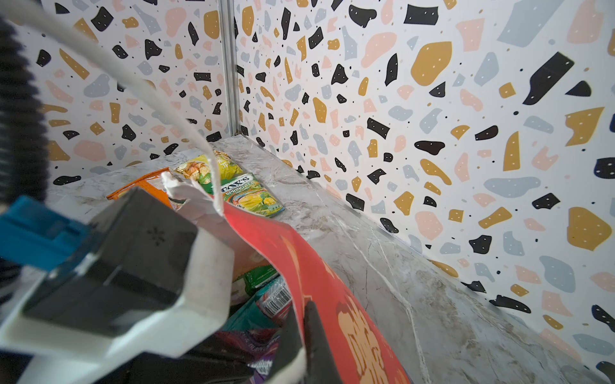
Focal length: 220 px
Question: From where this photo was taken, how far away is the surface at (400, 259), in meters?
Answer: Around 0.454 meters

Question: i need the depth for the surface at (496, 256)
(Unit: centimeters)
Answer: Around 39.6 centimeters

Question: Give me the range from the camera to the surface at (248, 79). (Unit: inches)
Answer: Around 27.0 inches

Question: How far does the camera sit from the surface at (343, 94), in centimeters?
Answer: Around 48.8 centimeters

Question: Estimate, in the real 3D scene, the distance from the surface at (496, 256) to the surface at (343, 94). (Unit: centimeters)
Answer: Around 42.3 centimeters

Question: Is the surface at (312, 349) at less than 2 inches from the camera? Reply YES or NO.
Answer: NO

